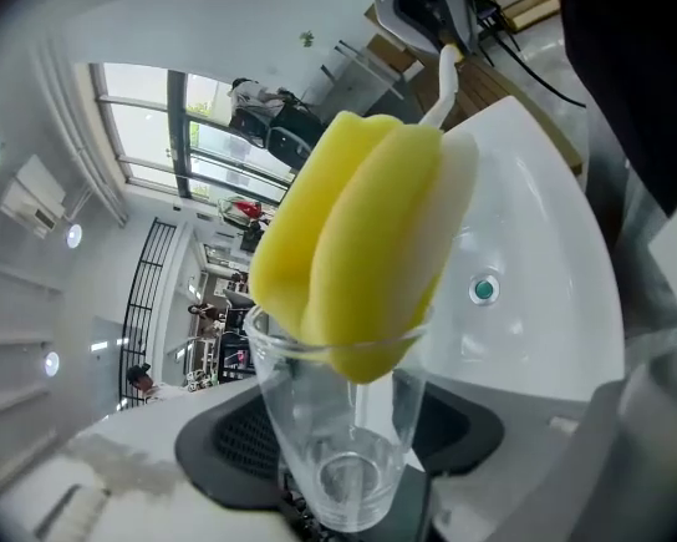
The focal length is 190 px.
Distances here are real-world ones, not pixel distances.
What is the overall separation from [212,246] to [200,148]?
338.7 cm

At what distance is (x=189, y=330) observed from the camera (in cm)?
526.6

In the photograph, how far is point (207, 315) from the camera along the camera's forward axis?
3779mm

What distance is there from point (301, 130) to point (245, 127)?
1.556ft

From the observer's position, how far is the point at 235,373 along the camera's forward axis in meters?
1.74

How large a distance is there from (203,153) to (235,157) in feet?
2.18

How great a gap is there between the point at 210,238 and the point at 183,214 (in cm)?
129.2

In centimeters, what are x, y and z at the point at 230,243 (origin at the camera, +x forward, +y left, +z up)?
(527.9, 330.2, 86.7)

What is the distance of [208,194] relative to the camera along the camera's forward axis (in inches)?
155.02

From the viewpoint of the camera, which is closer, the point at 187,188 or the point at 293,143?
the point at 293,143

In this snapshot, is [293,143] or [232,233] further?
[232,233]

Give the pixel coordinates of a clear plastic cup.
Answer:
(330, 452)

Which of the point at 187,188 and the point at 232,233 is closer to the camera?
the point at 187,188

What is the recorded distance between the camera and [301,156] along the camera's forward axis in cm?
143.5

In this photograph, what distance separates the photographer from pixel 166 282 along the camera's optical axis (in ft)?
13.02

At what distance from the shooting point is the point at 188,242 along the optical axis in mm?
4599

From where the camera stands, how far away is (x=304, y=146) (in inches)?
54.19

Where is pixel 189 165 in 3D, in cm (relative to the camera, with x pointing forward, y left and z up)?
(298.5, 303.7, 221.6)
